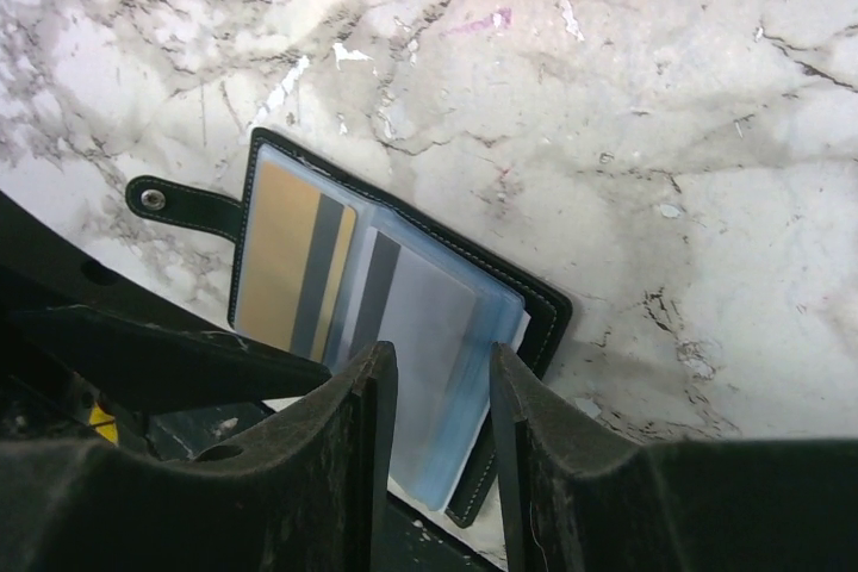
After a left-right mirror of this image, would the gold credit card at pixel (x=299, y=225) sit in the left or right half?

right

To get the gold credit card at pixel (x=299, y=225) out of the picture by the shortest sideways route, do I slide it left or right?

left

